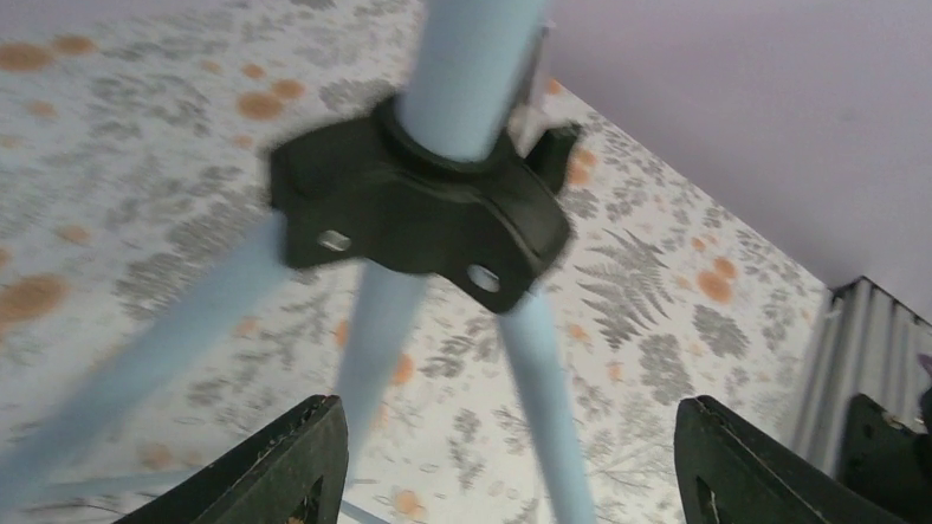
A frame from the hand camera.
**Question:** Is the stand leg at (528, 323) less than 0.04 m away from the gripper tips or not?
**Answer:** yes

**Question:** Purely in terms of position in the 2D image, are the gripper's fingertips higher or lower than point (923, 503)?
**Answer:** higher

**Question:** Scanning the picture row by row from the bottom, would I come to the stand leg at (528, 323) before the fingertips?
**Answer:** no

